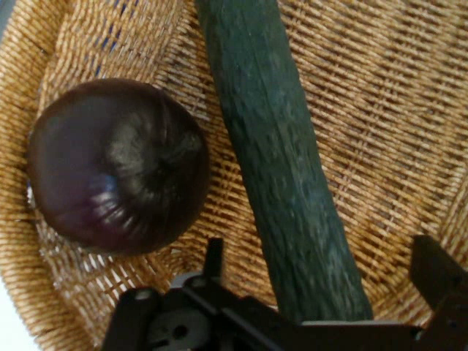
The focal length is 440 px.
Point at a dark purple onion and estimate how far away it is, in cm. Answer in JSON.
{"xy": [116, 165], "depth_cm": 17.7}
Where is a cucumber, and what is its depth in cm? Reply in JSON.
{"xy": [285, 168], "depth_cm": 18.2}
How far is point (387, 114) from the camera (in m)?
0.23
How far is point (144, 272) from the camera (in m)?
0.24
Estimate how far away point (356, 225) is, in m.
0.23
